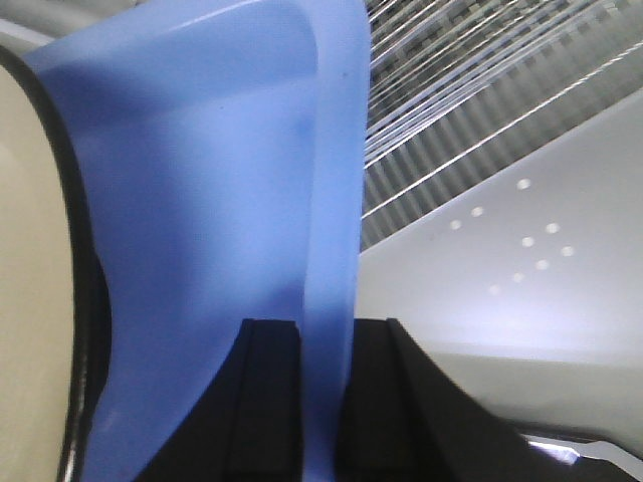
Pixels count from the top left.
How distant is the spot at [256, 443] from the spot at [295, 74] in cm?
11.5
How distant is the spot at [276, 29] from the spot at [123, 279] in cm?
9.9
How distant is the spot at [135, 437] from the spot at [489, 231] in cm?
102.8
which one is more distant the spot at [489, 231] or the spot at [123, 279]
spot at [489, 231]
Tell me the distance from the viewpoint to the spot at [276, 29]. Answer in cm.
13.9
What's the camera's distance to the spot at [295, 74] in cm?
15.5
Please report the distance between the lens and the spot at [135, 437]. Answer in cm.
15.5
What distance is the spot at [256, 443] from the camera at in cm?
7.0
